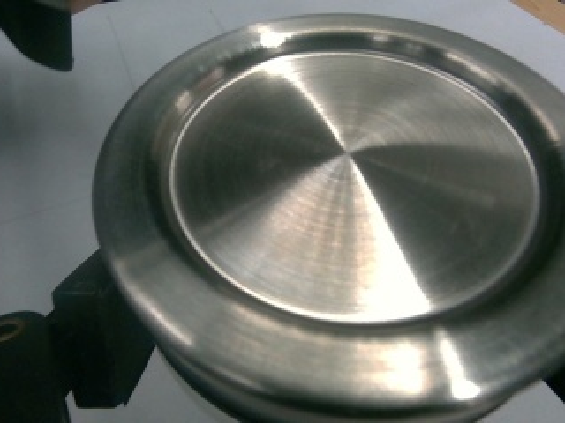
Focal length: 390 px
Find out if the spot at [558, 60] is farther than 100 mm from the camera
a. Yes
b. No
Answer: a
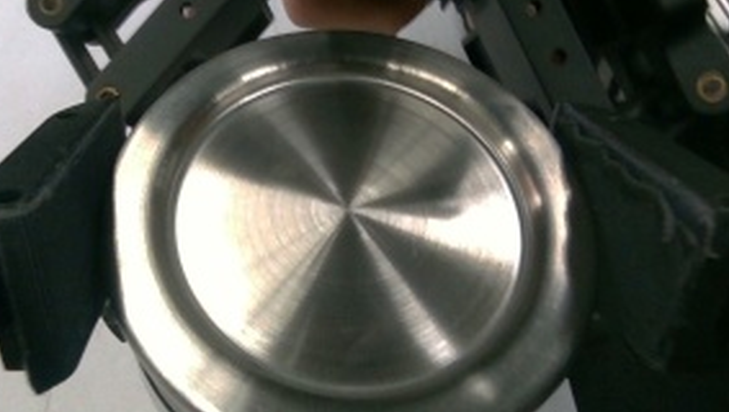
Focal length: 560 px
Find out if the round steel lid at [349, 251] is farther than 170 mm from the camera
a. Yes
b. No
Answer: b
